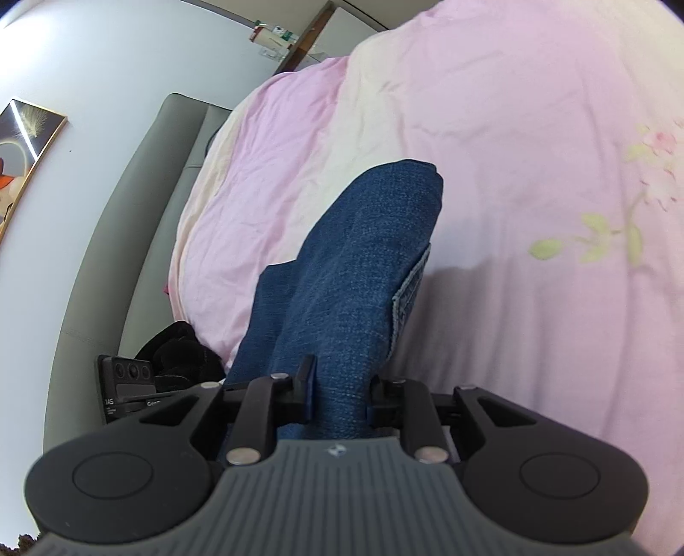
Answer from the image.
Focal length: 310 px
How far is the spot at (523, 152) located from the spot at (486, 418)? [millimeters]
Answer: 199
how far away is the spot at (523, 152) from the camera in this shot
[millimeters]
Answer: 186
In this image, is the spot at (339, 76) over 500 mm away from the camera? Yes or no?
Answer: Yes.
